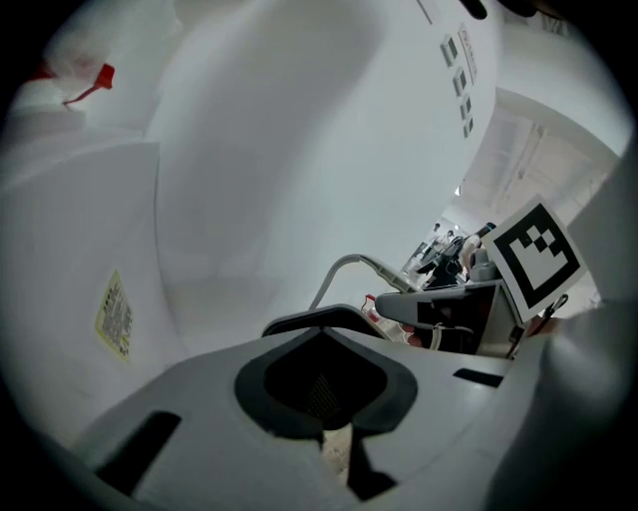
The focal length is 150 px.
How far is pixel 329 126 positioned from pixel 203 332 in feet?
2.007

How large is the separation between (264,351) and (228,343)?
58.7cm

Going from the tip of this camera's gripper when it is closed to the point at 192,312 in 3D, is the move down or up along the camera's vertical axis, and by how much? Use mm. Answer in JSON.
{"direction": "down", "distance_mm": 95}

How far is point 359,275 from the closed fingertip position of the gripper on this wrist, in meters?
0.611

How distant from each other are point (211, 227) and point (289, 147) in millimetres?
183

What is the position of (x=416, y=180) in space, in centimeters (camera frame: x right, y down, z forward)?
(34.3, -25.8, 43.7)

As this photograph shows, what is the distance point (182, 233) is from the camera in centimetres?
19.6

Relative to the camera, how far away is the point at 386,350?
7.0cm

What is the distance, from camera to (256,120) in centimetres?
15.9

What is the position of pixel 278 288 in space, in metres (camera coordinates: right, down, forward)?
(-0.114, 0.102, 0.425)

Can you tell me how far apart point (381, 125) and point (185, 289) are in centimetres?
54.9

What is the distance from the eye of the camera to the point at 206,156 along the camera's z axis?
0.508 ft

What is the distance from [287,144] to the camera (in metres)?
0.203

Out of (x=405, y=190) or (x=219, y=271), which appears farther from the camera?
(x=405, y=190)

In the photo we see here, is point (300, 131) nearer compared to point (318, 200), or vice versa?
point (300, 131)

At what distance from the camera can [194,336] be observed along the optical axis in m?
0.354

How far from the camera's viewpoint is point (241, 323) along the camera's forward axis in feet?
1.442

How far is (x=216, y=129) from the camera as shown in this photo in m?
0.140

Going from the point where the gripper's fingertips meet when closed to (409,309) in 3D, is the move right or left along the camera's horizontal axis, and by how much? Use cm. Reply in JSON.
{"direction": "right", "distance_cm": 7.9}

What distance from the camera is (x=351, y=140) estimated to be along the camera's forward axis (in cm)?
24.8

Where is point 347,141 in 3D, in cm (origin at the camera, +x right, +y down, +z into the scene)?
(5.7, -21.7, 24.6)

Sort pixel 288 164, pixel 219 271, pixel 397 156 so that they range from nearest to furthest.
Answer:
pixel 288 164
pixel 219 271
pixel 397 156

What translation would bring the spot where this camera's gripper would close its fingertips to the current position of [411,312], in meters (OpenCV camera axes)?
(0.080, 0.002, 0.013)

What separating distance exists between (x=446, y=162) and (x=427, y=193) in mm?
171

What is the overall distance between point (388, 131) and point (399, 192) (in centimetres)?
20.8

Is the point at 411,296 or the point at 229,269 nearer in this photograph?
the point at 411,296

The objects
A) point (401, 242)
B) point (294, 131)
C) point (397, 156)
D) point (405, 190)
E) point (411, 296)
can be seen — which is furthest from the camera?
point (401, 242)
